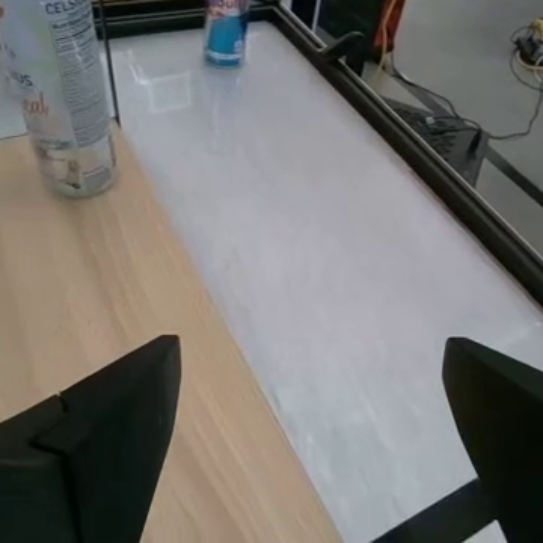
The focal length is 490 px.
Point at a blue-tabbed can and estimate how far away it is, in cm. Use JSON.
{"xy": [219, 53], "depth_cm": 60.3}
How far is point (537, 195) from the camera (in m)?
1.99
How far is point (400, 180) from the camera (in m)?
0.52
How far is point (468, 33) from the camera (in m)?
2.91
